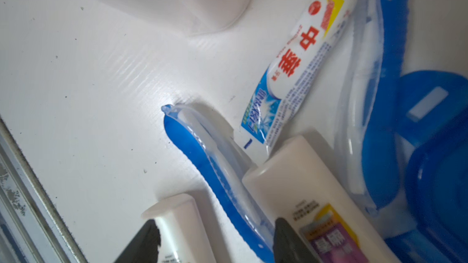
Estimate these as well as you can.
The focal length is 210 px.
In this image, the depth of the wrapped toothbrush at pixel (x=209, y=157) is roughly 5 inches.
As shown by the wrist cam, the gripper reaches the wrapped toothbrush at pixel (x=209, y=157) in aim by moving up.
